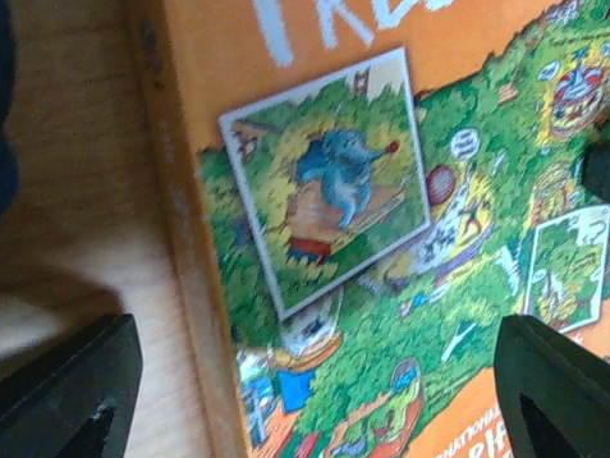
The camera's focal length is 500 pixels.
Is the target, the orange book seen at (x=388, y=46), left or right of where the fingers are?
Right
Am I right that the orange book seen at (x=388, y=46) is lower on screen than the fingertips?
No
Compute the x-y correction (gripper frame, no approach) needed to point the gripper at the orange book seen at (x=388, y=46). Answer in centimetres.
Right: 1.2 cm, up: 5.4 cm
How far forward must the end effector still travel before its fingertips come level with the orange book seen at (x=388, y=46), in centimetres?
~1.4 cm
